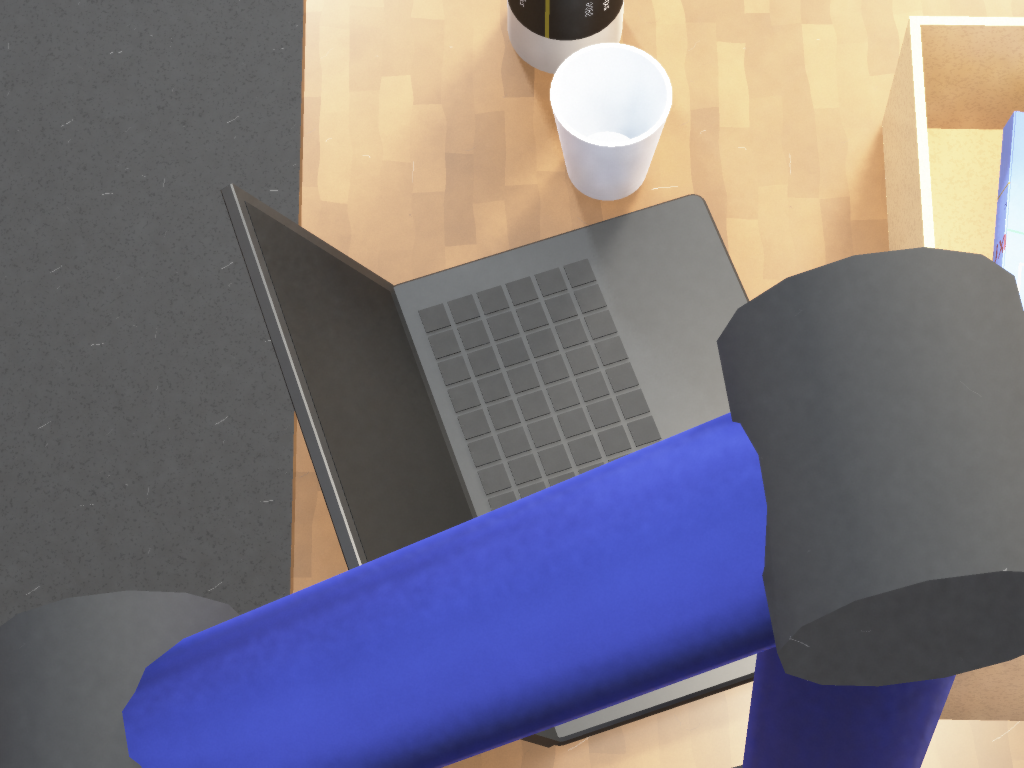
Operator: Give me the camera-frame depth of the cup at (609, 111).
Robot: 1.47 m
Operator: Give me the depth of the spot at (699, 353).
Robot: 1.41 m
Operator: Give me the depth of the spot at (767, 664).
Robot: 0.82 m
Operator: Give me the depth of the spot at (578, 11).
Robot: 1.44 m
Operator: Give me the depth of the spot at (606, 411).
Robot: 1.39 m
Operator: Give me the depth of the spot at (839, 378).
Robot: 0.66 m
